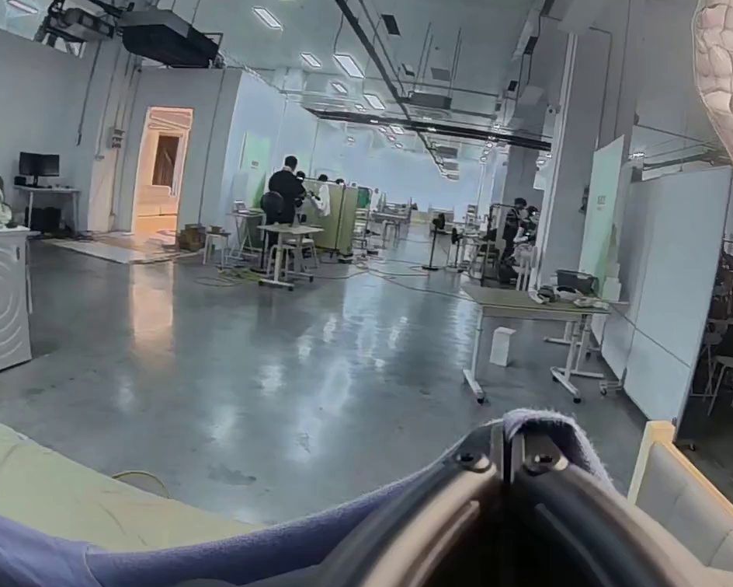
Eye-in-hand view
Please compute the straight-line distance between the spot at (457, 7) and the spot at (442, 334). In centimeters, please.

545

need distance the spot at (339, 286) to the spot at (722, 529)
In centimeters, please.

562

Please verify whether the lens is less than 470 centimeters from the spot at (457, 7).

No

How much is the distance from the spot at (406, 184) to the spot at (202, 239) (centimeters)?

341

